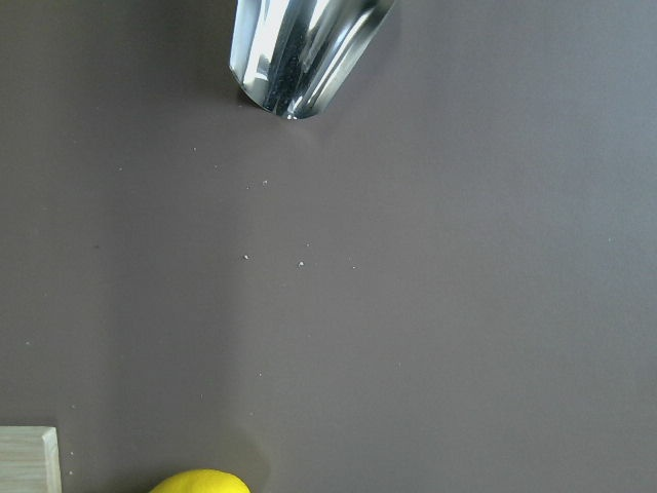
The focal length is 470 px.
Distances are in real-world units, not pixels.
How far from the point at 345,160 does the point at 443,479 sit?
0.253m

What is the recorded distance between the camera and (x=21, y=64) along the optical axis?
32.8 cm

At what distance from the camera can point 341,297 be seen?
34.8 centimetres

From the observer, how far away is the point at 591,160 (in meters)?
0.339

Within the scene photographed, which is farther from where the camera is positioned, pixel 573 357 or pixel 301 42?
pixel 573 357

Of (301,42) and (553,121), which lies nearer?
(301,42)

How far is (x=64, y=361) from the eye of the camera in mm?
352

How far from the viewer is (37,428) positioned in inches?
13.74

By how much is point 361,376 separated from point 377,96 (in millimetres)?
204

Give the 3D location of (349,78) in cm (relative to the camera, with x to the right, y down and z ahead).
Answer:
(1.4, -11.6, 33.2)

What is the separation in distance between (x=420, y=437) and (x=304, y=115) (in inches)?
9.91

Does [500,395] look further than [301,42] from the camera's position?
Yes

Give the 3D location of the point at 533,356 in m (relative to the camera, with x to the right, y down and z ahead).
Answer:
(0.152, 0.084, 0.355)

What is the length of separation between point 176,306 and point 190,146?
0.116 metres

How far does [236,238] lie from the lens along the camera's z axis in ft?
1.125

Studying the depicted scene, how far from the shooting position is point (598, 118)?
0.336m

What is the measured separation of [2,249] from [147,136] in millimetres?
134

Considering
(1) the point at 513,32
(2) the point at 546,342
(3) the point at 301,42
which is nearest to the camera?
(3) the point at 301,42

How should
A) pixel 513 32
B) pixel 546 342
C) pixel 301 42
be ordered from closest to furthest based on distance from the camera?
1. pixel 301 42
2. pixel 513 32
3. pixel 546 342

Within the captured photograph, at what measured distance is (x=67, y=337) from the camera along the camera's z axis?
350 mm

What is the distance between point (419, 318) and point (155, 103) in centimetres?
24.4

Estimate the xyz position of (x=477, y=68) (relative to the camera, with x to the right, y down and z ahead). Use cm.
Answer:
(10.4, -12.4, 33.2)

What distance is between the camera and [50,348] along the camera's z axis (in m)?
0.351
